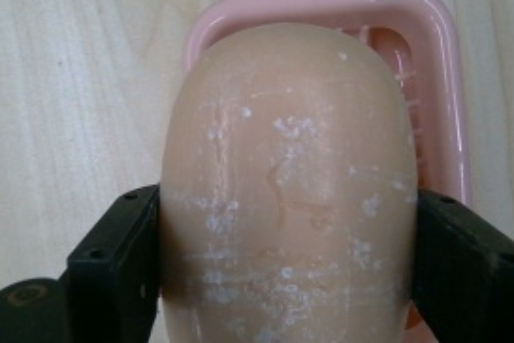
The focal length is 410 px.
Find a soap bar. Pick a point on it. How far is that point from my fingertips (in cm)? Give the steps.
Where the fingertips would meet: at (274, 206), depth: about 11.2 cm
Soap bar: at (287, 202), depth: about 7.0 cm
Forward = object depth - fingertip depth = 7.0 - 11.2 = -4.2 cm
Right of the fingertips: about -0.1 cm
Down from the fingertips: about -0.3 cm
Total distance = sqrt(forward^2 + right^2 + down^2) = sqrt((-4.2)^2 + (-0.1)^2 + (-0.3)^2) = 4.2 cm
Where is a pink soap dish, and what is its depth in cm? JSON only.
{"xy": [433, 32], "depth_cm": 12.4}
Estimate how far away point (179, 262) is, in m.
0.078
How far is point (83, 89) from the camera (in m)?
0.160
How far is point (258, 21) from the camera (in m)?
0.128
